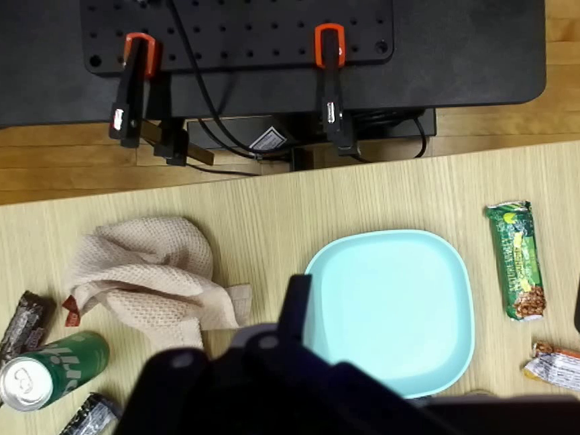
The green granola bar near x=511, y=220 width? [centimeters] 4.3
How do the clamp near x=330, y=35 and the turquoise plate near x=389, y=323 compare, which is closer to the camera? clamp
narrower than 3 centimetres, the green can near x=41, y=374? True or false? false
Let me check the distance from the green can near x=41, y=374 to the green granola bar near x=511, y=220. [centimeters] 49.7
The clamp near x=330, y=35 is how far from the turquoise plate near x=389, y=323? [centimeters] 31.4
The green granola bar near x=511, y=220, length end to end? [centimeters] 13.0
